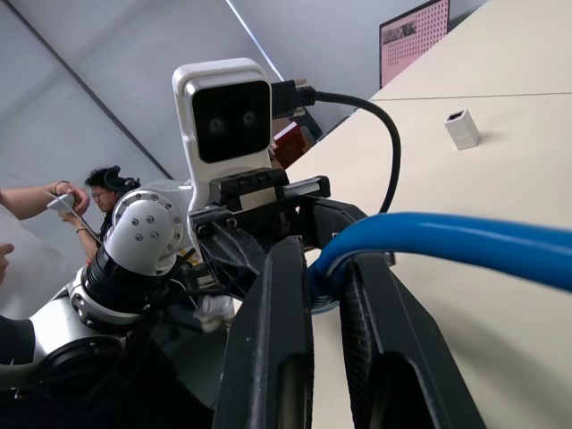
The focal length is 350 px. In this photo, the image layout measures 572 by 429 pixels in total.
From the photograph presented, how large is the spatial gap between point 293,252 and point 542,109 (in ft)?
1.176

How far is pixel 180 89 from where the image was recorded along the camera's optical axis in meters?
0.159

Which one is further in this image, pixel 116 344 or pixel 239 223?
pixel 116 344

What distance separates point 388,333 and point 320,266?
0.021m

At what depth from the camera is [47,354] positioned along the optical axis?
0.842ft

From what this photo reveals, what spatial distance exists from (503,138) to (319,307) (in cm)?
32.5

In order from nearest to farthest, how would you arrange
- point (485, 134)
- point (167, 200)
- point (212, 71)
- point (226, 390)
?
point (226, 390) < point (212, 71) < point (167, 200) < point (485, 134)

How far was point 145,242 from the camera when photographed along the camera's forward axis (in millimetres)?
253

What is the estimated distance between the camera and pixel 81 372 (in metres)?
0.263

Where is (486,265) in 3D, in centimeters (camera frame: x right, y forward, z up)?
(2.9, 5.0, -0.7)

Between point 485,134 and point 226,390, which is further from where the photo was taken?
point 485,134

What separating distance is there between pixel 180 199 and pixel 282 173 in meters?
0.096

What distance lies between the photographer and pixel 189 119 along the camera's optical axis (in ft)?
0.539

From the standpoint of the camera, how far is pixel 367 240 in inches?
2.45

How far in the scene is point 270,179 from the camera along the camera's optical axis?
0.185 metres

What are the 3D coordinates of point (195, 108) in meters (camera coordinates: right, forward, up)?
(-0.040, 0.162, 0.049)

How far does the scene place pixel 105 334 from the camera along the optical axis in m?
0.278
